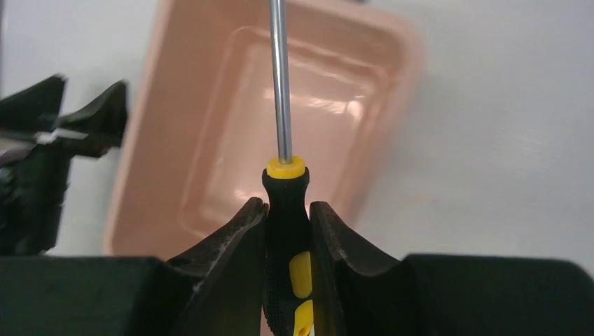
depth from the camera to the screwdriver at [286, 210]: 0.126 meters
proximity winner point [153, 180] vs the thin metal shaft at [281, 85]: the thin metal shaft at [281, 85]
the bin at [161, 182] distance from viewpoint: 0.330 meters
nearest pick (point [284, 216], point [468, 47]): point [284, 216]
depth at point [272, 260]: 0.128 meters
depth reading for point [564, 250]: 0.337 meters
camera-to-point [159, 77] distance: 0.278 meters
